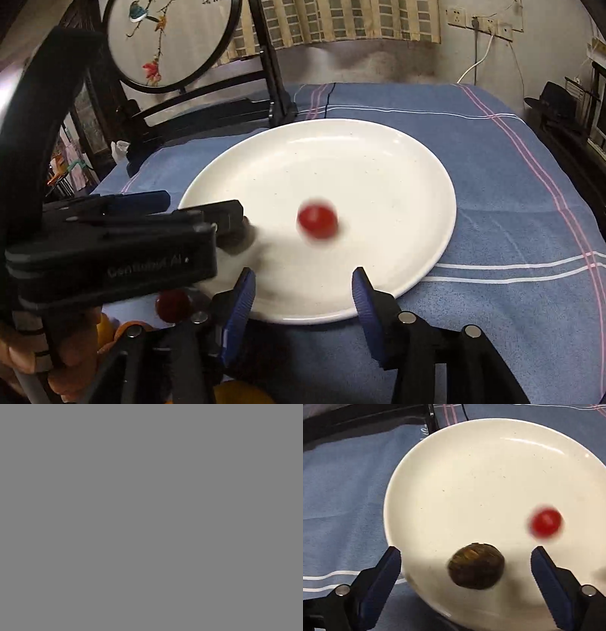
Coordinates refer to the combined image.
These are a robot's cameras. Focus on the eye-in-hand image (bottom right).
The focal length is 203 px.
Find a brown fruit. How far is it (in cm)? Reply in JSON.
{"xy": [476, 565], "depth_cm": 14.2}
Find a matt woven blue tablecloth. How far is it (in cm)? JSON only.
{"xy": [313, 511], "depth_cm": 20.0}
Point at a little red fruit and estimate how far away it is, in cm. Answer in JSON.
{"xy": [546, 522], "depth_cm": 16.7}
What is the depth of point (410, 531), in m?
0.17
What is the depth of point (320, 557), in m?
0.17
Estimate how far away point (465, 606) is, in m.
0.13
